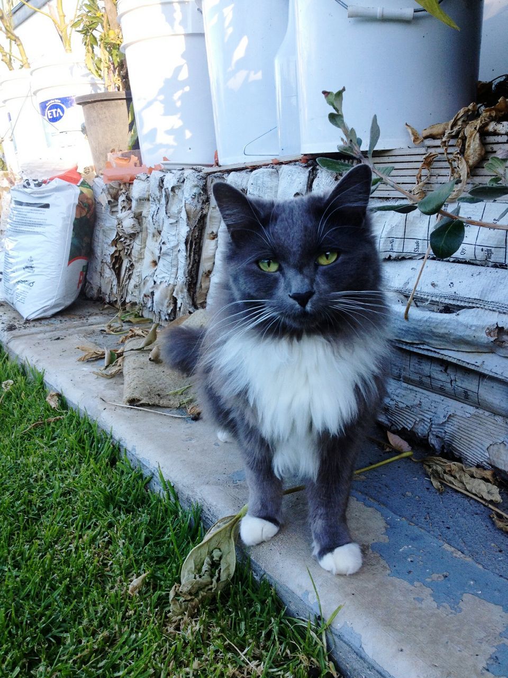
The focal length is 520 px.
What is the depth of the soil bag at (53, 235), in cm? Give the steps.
Edges: (56, 176), (35, 319)
Real size ~ 35.8 cm
Size in the image = sqrt((56 - 35)**2 + (319 - 176)**2) = 145 px
Depth = focal length * real size / size in the image = 520 * 35.8 / 145 = 128.4 cm
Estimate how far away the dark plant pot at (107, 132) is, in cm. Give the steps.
Edges: (101, 92), (100, 173)
Real size ~ 25.1 cm
Size in the image = sqrt((101 - 100)**2 + (173 - 92)**2) = 81 px
Depth = focal length * real size / size in the image = 520 * 25.1 / 81 = 161.1 cm
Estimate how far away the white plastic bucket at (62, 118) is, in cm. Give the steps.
Edges: (57, 56), (88, 166)
Real size ~ 39.3 cm
Size in the image = sqrt((88 - 57)**2 + (166 - 56)**2) = 114 px
Depth = focal length * real size / size in the image = 520 * 39.3 / 114 = 179.3 cm
